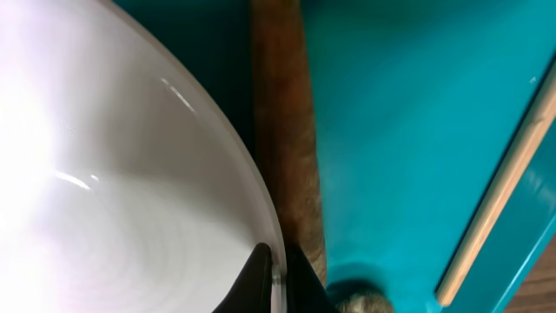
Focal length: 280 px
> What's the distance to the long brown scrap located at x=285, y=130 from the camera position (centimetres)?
9
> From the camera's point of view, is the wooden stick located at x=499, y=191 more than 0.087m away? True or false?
True
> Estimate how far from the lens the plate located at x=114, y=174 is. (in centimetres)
10
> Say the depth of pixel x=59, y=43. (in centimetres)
8
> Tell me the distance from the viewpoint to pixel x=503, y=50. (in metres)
0.09
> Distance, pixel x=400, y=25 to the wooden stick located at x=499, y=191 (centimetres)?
8
